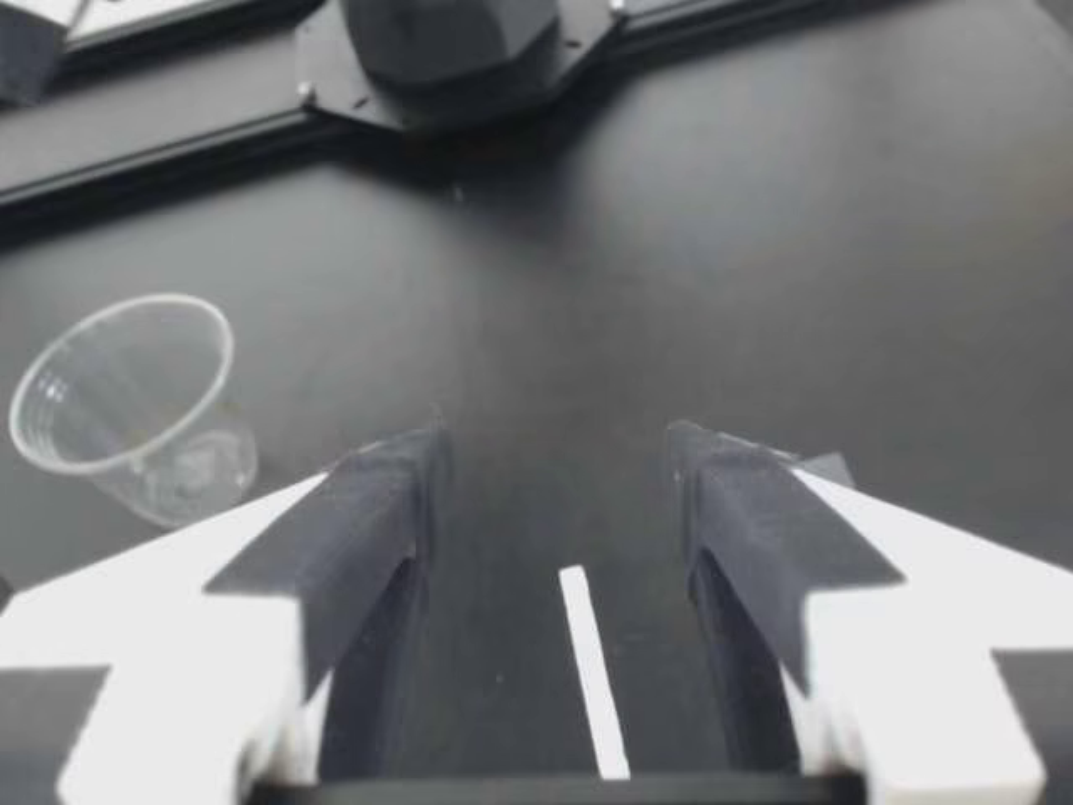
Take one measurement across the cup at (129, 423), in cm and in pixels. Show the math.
True size ≈ 9.2 cm
Edges: (105, 309), (150, 521)
Apparent size = sqrt((150 - 105)^2 + (521 - 309)^2) = 217 px
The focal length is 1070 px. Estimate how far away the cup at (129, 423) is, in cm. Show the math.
Distance from the camera = focal length * true size / apparent size = 1070 * 9.2 / 217 = 45.4 cm
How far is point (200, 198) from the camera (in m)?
0.602
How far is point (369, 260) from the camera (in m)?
0.542
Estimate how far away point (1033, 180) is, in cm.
48.9
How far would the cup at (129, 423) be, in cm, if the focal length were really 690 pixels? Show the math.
Distance from the camera = focal length * true size / apparent size = 690 * 9.2 / 217 = 29.3 cm
